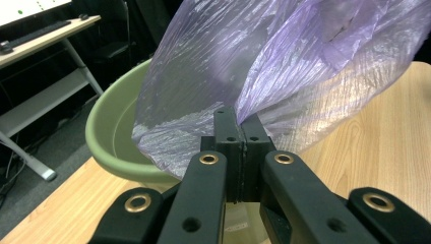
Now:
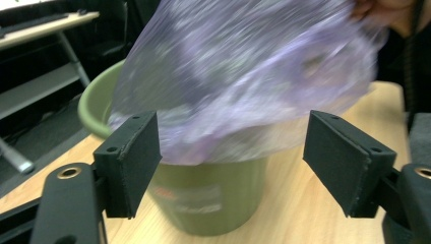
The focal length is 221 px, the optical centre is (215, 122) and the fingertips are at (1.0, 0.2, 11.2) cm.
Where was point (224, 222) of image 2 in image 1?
[252, 238]
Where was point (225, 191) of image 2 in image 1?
[249, 211]
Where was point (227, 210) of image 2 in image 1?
[253, 228]
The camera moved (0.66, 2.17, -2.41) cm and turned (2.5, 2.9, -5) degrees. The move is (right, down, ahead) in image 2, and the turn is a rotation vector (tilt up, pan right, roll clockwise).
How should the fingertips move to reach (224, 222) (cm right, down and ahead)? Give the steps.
Same point in image 1: (252, 238)
Lens distortion: small
Corrected for the turn = (252, 238) rotated by (-2.5, -2.9, 5) degrees = (231, 252)
Parallax in y = 252 - 222 = 30 px
Pixels from centre = 252 - 122 = 130 px
Depth = (focal length * move down - pixels from centre * move ahead) / parallax = (221 * 2.17 - 130 * (-2.41)) / 30 = (479.57 - (-313.3)) / 30 = 792.87 / 30 = 26.4 cm
Right of the camera = (x - centre x) * depth / focal length = (224 - 215) * 26.4 / 221 = 1.1 cm
Down from the camera = (y - centre y) * depth / focal length = (222 - 122) * 26.4 / 221 = 11.9 cm
Offset = (right, down, depth) - fingertips = (1.1, 11.9, 26.4) - (1.0, 0.2, 11.2) = (0.1, 11.7, 15.2) cm
Would closing now pinch that exact spot? no
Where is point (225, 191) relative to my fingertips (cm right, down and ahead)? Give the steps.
Same point in image 1: (249, 211)
Lens distortion: small
Corrected for the turn = (249, 211) rotated by (-2.5, -2.9, 5) degrees = (230, 224)
Parallax in y = 224 - 191 = 33 px
Pixels from centre = 224 - 122 = 102 px
Depth = (focal length * move down - pixels from centre * move ahead) / parallax = (221 * 2.17 - 102 * (-2.41)) / 33 = (479.57 - (-245.82)) / 33 = 725.39 / 33 = 22.0 cm
Right of the camera = (x - centre x) * depth / focal length = (225 - 215) * 22.0 / 221 = 1.0 cm
Down from the camera = (y - centre y) * depth / focal length = (191 - 122) * 22.0 / 221 = 6.9 cm
Offset = (right, down, depth) - fingertips = (1.0, 6.9, 22.0) - (1.0, 0.2, 11.2) = (0.0, 6.7, 10.8) cm
Would closing now pinch that exact spot? no
